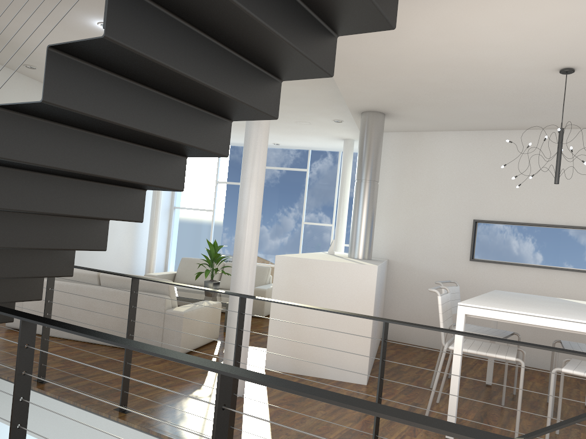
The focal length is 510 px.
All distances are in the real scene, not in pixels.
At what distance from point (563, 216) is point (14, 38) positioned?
4.99m

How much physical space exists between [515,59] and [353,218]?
2008 millimetres

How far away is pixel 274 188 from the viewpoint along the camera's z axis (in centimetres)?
837

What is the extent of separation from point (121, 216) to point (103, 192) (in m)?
0.16

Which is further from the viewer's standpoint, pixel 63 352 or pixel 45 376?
pixel 63 352

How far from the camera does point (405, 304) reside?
5.26m

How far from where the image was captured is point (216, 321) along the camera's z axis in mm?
4444

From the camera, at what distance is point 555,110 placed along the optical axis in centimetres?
406

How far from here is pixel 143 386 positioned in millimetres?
3093

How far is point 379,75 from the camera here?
363 centimetres

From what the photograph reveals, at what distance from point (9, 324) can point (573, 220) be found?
16.3 ft

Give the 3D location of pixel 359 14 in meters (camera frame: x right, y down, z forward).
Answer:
(0.24, -0.79, 1.84)

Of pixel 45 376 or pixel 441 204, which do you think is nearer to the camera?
pixel 45 376

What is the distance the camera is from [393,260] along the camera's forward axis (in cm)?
535

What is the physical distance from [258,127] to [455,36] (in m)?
1.23

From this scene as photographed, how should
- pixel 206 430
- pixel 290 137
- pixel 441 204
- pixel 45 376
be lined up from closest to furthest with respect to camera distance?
pixel 206 430 → pixel 45 376 → pixel 441 204 → pixel 290 137

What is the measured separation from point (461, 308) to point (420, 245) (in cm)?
258

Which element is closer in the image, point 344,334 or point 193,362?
point 193,362

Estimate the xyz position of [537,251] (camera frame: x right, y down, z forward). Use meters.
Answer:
(2.30, 0.18, 4.76)

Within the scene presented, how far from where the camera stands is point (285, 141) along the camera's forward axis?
7.68 m

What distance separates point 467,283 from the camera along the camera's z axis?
4973 millimetres

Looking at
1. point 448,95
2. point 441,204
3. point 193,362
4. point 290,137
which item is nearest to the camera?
point 193,362

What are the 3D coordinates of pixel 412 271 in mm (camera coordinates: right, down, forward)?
(1238, 398, 5239)
